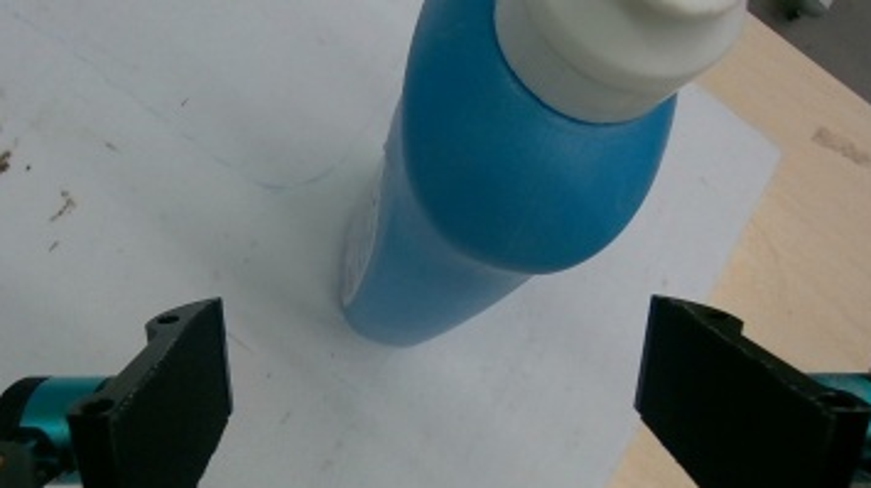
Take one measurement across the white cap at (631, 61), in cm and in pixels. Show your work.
True size ≈ 2.9 cm
Edges: (509, 61), (717, 61)
Size in the image = 717 − 509 = 208 px
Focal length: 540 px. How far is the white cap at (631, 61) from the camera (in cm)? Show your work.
Distance = focal length × true size ÷ size in the image = 540 × 2.9 ÷ 208 = 7.5 cm
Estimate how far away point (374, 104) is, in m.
0.267
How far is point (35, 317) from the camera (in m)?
0.227
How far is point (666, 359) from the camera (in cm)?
10.0
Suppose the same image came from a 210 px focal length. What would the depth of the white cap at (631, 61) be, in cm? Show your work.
Distance = focal length × true size ÷ size in the image = 210 × 2.9 ÷ 208 = 2.9 cm
